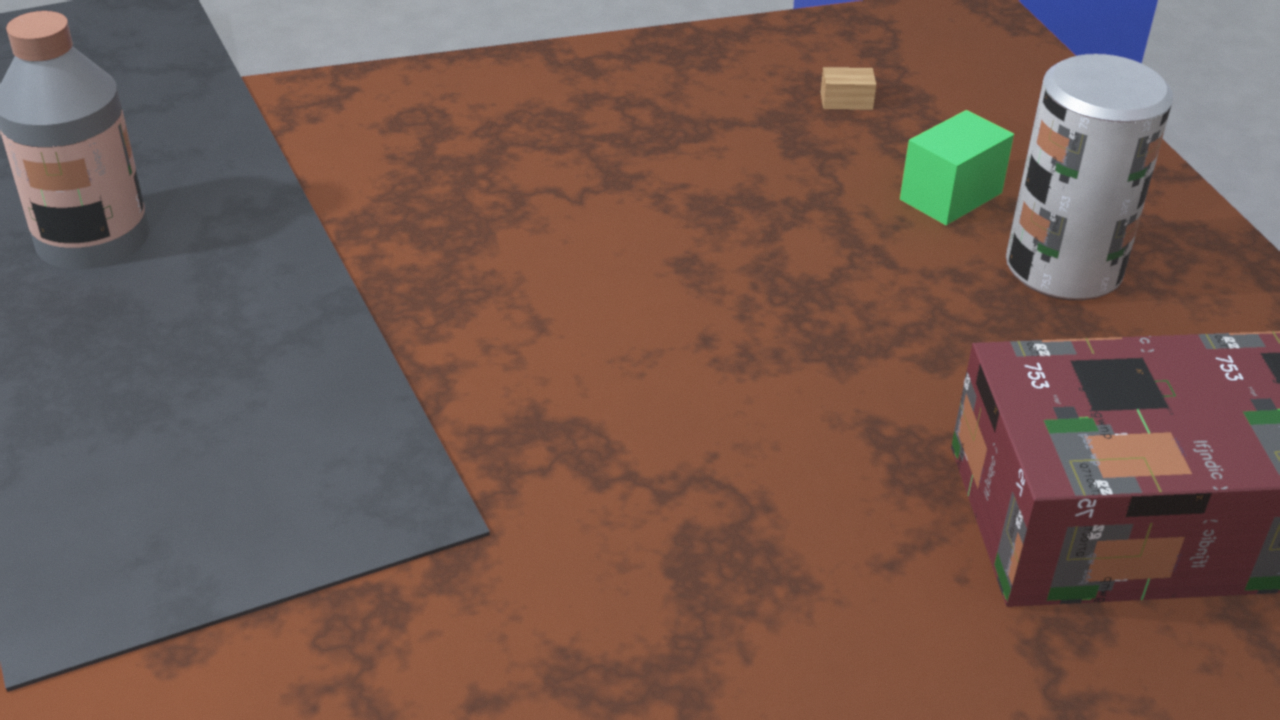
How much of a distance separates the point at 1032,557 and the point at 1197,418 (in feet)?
0.324

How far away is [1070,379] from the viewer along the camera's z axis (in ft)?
2.247

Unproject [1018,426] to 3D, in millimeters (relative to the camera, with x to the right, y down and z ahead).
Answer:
(165, 29, 660)

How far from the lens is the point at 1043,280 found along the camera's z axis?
837 millimetres

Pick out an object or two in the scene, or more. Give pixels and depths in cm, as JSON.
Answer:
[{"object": "block", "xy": [848, 88], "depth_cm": 98.8}, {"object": "bottle", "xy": [69, 149], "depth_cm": 79.6}]

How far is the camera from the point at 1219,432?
65.9cm

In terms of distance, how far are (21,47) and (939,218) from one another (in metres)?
0.517

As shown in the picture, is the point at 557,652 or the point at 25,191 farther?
the point at 25,191

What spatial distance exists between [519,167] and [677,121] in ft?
0.377

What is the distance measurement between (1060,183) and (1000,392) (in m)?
0.173

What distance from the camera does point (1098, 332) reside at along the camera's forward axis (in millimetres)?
821

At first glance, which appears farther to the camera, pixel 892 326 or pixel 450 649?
pixel 892 326

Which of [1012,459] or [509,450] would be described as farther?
[509,450]

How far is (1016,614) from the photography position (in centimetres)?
66.7

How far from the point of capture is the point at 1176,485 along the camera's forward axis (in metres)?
0.634

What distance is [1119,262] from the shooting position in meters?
0.830

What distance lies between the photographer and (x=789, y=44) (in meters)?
1.065

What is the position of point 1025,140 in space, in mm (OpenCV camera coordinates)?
(248, -141, 972)
